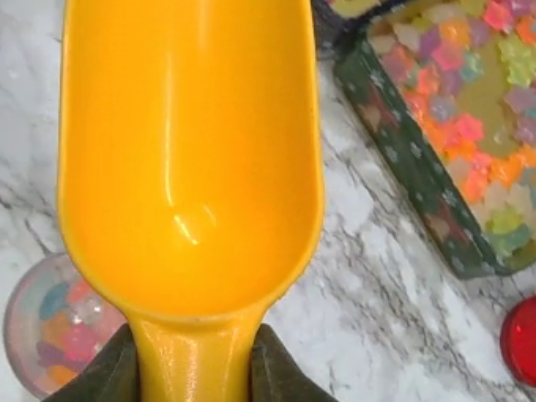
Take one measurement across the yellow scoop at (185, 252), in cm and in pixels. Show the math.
Real size: about 4.9 cm
Edges: (70, 252), (311, 252)
Size in the image = 311 - 70 = 241 px
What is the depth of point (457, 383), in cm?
39.6
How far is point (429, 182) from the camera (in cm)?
37.1
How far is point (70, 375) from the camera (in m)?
0.352
